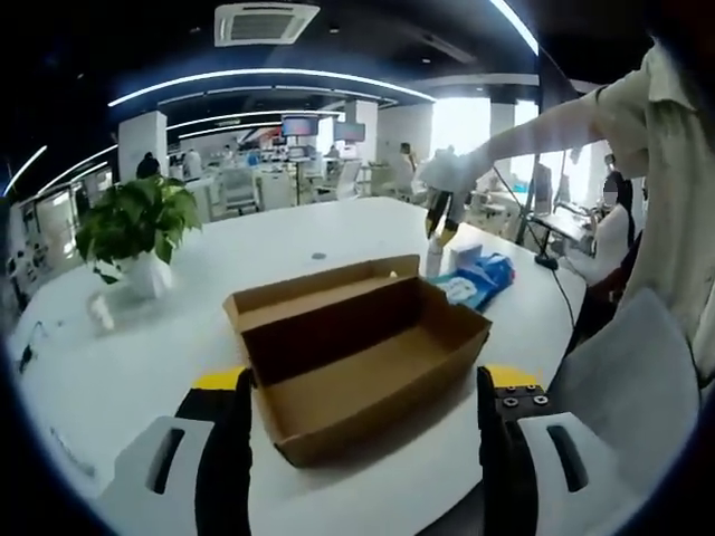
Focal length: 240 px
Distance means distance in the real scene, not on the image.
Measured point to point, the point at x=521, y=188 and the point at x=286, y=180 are 4.1 meters apart.
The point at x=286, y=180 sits 2.9 meters from the camera.
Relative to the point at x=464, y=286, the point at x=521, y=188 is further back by 3.1 meters.
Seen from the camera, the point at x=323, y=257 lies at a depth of 0.6 meters.
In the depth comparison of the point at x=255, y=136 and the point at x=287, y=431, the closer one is the point at x=287, y=431.
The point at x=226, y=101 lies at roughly 3.9 meters from the camera.
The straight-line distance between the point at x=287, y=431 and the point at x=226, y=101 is 6.5 meters.
